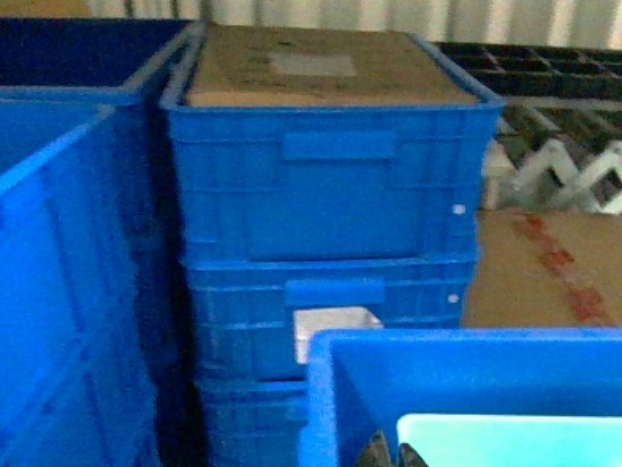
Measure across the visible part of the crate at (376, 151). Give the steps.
Actual size ≈ 29.6 cm
Edge pixels: (176, 162), (486, 145)
Apparent size = √((486 − 176)² + (162 − 145)²) = 310 px
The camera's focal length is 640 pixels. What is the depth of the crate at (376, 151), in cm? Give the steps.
Depth = focal length × actual size / apparent size = 640 × 29.6 / 310 = 61.1 cm
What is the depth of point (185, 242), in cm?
63.7
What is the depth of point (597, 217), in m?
1.103
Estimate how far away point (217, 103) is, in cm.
58.3
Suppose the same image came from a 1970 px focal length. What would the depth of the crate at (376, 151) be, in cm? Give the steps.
Depth = focal length × actual size / apparent size = 1970 × 29.6 / 310 = 188.1 cm
